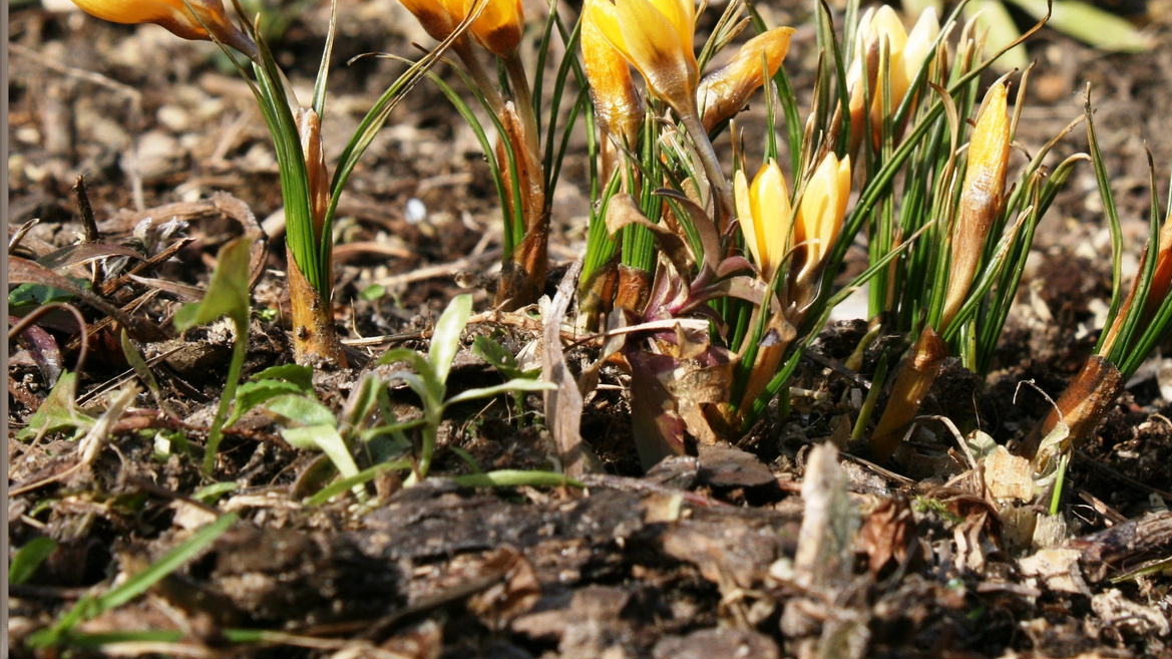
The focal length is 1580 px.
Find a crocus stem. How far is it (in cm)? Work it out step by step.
Location: (908, 392)
Opposite edges: (876, 458), (936, 333)
Size in the image = sqrt((936 - 876)^2 + (458 - 333)^2) = 139 px
Physical size ≈ 2.3 cm
Depth = focal length * physical size / size in the image = 1580 * 2.3 / 139 = 26.1 cm
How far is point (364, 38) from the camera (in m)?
0.497
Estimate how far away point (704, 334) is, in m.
0.243
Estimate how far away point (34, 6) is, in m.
0.489
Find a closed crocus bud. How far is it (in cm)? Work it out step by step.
Location: (979, 196)
Opposite edges: (940, 330), (1001, 82)
Size in the image = sqrt((1001 - 940)^2 + (330 - 82)^2) = 255 px
Physical size ≈ 4.0 cm
Depth = focal length * physical size / size in the image = 1580 * 4.0 / 255 = 24.8 cm
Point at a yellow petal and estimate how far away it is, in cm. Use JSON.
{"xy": [123, 4], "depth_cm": 24.3}
